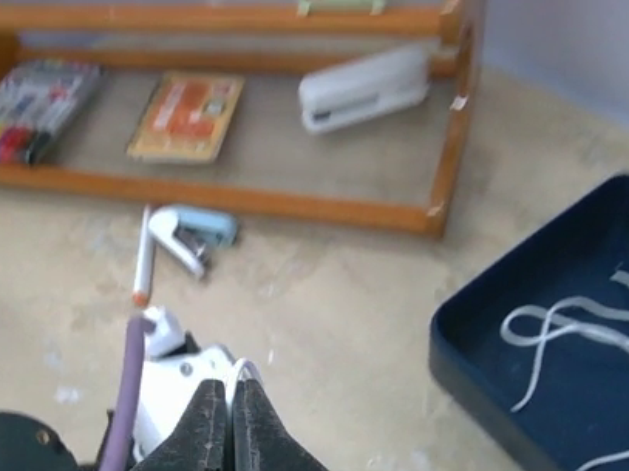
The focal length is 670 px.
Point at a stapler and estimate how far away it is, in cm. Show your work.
Position in the image: (371, 87)
Endpoints: (302, 108), (429, 69)
Apparent span = √((429 − 302)² + (108 − 69)²) = 133 px
Physical span ≈ 10.4 cm
Distance = focal length × physical span / apparent span = 670 × 10.4 / 133 = 52.4 cm
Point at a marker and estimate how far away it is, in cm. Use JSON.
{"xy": [144, 241], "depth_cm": 56.1}
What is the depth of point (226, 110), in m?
0.589
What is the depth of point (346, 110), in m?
0.543
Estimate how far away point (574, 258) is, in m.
0.474
